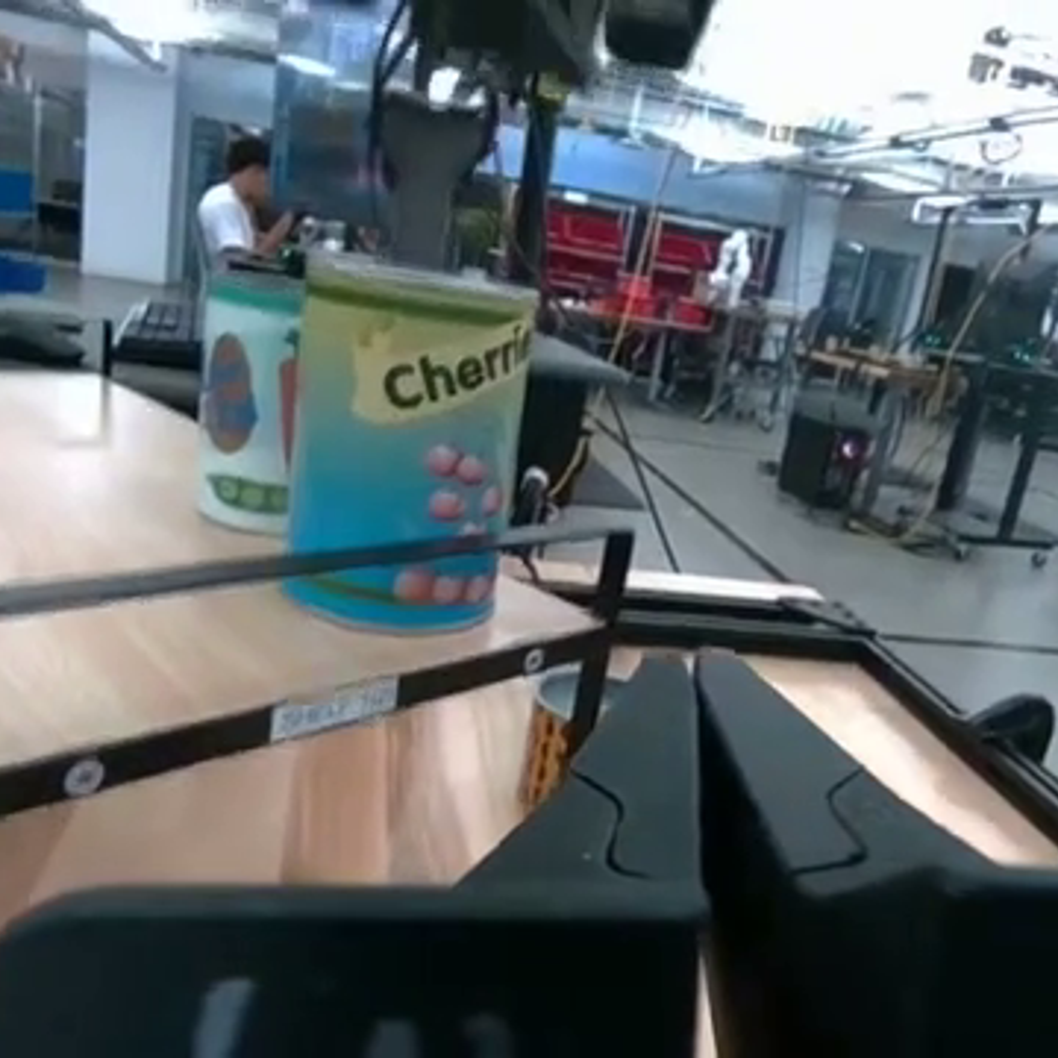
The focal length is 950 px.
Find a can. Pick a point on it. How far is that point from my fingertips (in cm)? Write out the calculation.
Where the fingertips would meet: at (684, 693), depth ≈ 10.9 cm
Can: at (254, 298), depth ≈ 32.3 cm
Ahead = object depth − fingertip depth = 32.3 − 10.9 = 21.4 cm
Right of the fingertips ≈ -12.6 cm
Down from the fingertips ≈ -9.8 cm
Total distance = √(ahead² + right² + down²) = √(21.4² + (-12.6)² + (-9.8)²) = 26.7 cm
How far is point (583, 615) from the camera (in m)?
0.317
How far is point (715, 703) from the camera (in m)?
0.089
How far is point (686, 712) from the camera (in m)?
0.087
